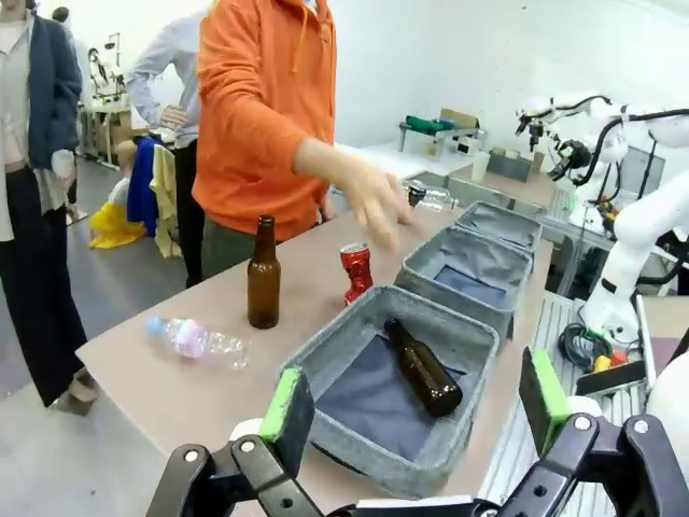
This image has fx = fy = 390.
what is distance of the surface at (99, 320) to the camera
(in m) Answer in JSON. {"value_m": 1.790}
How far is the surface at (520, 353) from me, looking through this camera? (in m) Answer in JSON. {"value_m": 0.665}
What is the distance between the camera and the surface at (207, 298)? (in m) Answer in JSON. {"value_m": 0.696}
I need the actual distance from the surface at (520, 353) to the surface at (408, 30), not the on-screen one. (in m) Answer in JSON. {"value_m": 3.176}
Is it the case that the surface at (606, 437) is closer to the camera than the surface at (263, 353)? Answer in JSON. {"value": true}
